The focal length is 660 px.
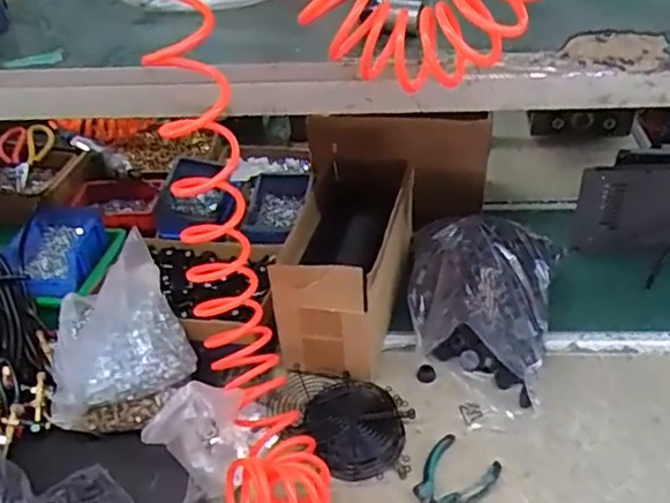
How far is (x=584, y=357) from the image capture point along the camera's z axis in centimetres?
88.1

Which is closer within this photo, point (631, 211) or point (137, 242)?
point (137, 242)

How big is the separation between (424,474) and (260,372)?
0.227 metres

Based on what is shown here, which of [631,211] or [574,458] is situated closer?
[574,458]

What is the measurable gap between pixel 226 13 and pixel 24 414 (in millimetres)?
602

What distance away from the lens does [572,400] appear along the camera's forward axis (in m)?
0.823

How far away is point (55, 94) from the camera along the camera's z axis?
813mm

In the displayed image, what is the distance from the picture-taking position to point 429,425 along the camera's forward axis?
2.666 feet

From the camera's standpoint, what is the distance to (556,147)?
4.309 feet

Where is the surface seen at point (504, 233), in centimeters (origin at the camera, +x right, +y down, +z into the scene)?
(24.4, -2.6, 93.5)

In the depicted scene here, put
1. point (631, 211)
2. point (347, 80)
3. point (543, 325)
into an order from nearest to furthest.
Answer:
point (347, 80), point (543, 325), point (631, 211)

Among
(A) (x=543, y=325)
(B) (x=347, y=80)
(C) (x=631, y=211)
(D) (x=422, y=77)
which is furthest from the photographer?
(C) (x=631, y=211)

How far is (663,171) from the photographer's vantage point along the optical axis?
3.172 feet

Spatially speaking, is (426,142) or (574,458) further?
(426,142)

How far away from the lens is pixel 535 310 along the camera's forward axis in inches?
34.61

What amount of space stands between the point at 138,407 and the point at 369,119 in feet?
1.970

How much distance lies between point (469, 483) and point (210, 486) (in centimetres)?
29.6

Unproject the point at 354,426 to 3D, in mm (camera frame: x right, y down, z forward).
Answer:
(24, 213, 803)

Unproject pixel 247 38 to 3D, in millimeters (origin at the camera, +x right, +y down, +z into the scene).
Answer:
(-120, -293, 912)

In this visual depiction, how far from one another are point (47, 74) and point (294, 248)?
370 millimetres

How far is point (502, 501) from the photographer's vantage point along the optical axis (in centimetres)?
72.0

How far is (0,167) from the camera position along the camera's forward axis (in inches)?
53.25

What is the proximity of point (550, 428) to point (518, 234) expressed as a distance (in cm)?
27.7
